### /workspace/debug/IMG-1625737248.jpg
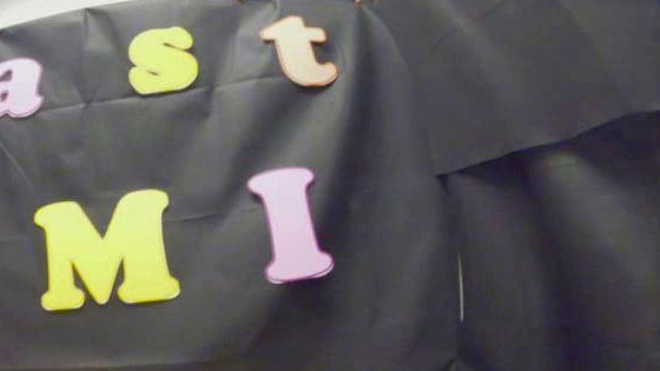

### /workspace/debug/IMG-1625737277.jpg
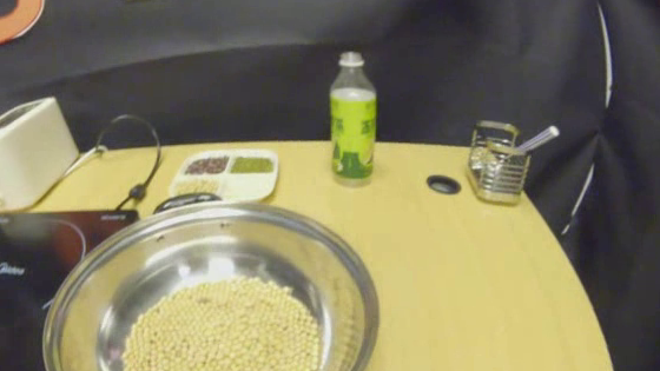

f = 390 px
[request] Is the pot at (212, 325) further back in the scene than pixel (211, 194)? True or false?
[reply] false
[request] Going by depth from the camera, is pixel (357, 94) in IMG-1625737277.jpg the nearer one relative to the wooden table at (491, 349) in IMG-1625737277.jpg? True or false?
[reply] false
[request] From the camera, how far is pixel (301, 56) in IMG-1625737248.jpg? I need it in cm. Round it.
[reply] 107 centimeters
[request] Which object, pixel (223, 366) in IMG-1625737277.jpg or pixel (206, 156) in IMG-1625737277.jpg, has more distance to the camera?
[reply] pixel (206, 156) in IMG-1625737277.jpg
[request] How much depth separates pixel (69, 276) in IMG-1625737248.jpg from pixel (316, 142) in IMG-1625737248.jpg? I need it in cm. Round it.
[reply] 26 centimeters
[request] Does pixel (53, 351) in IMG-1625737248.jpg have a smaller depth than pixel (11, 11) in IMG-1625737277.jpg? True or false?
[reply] false
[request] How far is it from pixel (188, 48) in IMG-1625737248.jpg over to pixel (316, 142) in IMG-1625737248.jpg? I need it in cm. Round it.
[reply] 49 centimeters
